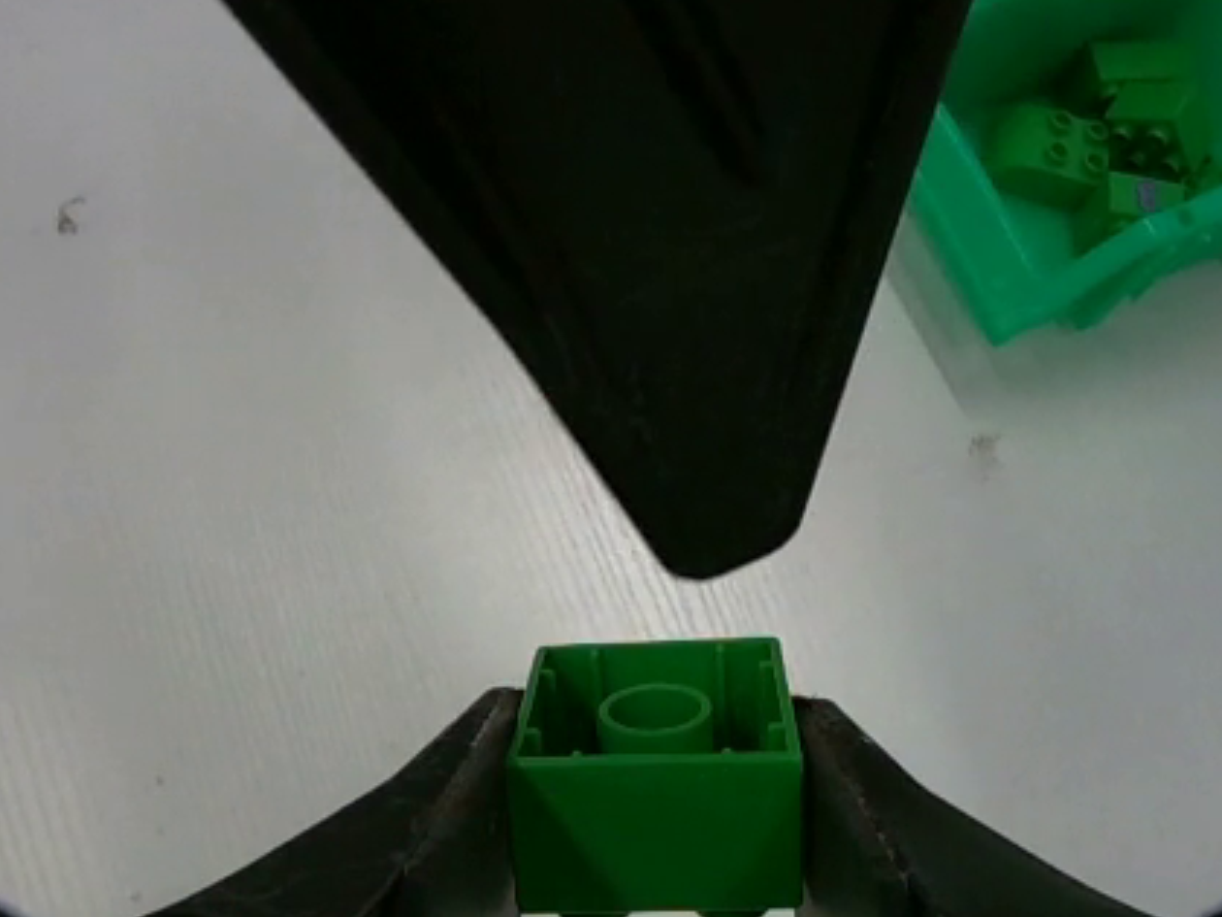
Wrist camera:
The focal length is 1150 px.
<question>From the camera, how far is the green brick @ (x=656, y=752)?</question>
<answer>13 centimeters.</answer>
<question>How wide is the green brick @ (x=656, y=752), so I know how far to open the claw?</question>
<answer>3 centimeters.</answer>
